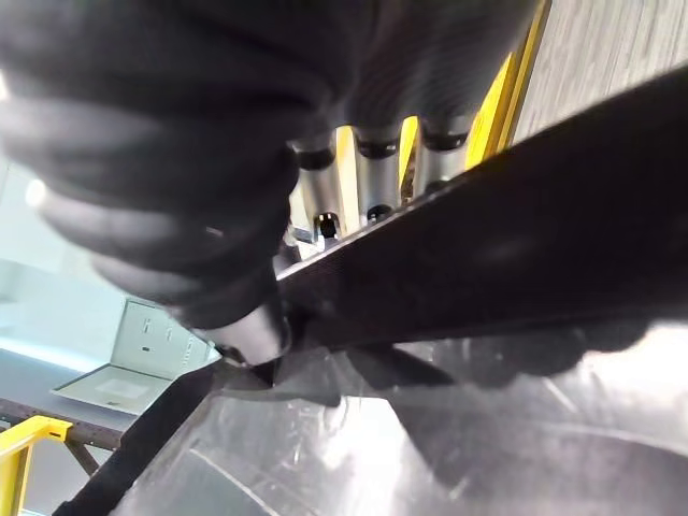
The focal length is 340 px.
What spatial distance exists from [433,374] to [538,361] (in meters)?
0.03

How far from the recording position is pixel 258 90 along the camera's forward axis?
0.06 metres

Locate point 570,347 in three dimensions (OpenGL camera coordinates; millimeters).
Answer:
(60, -18, -84)

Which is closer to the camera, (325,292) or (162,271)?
(162,271)

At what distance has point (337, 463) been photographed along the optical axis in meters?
0.11

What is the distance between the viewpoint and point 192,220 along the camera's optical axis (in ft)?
0.22

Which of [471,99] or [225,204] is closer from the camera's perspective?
[225,204]

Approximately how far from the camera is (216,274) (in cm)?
8.0

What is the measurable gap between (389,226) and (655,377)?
6.6cm

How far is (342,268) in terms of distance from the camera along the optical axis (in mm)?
103

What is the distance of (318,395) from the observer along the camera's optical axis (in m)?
0.13

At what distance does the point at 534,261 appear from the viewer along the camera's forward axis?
3.12 inches

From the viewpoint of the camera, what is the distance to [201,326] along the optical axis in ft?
0.32

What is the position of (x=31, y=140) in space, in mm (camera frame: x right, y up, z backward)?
(-49, 23, -56)

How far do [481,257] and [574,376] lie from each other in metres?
0.04

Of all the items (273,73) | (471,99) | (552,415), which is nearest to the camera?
(273,73)

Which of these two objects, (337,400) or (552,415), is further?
(337,400)

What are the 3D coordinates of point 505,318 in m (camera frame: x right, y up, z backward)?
(0.048, -0.011, -0.091)

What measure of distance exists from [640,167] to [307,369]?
113mm

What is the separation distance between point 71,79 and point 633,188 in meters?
0.10

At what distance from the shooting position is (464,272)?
89mm

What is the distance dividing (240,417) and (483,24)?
15.8 cm

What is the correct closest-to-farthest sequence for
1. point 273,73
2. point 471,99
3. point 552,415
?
point 273,73 < point 552,415 < point 471,99
